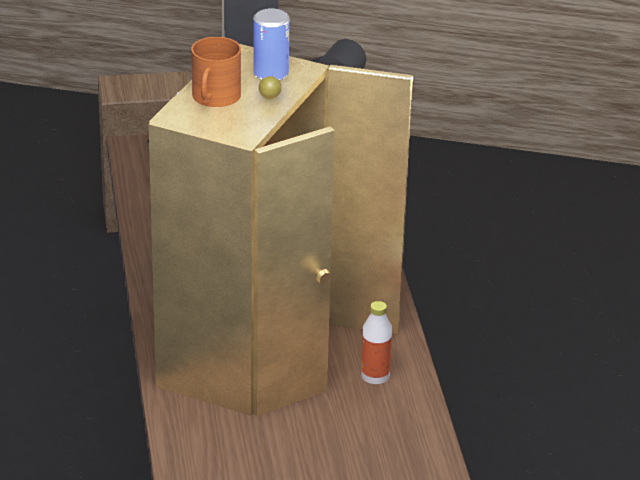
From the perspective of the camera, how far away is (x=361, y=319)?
4361 mm

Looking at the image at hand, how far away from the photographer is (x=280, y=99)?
3.953m

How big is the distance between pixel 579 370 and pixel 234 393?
1907 millimetres

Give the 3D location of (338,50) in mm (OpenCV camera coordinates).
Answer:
(37, -382, 4356)

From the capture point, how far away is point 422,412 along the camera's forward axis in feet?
13.658

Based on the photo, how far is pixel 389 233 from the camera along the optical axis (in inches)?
166.51

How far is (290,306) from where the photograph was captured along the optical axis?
403.6 centimetres

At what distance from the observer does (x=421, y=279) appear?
616.3cm

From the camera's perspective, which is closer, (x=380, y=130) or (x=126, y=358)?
(x=380, y=130)

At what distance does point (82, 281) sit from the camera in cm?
612.1

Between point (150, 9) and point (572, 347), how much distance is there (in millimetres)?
1798

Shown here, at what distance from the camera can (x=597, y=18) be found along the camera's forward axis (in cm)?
644.0

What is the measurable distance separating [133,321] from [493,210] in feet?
7.477

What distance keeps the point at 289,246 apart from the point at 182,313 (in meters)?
0.269

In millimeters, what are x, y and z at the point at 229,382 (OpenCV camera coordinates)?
(-173, 272, 4121)

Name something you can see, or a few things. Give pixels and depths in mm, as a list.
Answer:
- bottle [376, 345]: 4179 mm
- mug [216, 71]: 3883 mm

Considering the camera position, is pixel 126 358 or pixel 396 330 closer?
pixel 396 330

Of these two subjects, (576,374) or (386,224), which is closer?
(386,224)
